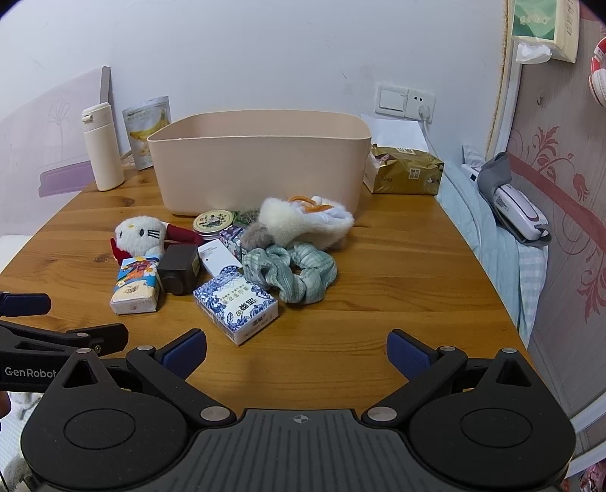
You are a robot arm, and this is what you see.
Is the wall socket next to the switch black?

No, it's white.

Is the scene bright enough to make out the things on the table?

Yes, the scene is evenly lit and the objects on the table are easy to see.

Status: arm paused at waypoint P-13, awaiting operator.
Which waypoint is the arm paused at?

P-13

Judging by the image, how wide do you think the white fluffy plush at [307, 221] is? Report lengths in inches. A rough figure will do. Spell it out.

two inches

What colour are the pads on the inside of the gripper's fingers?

Dark blue

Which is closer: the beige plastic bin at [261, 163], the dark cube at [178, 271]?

the dark cube

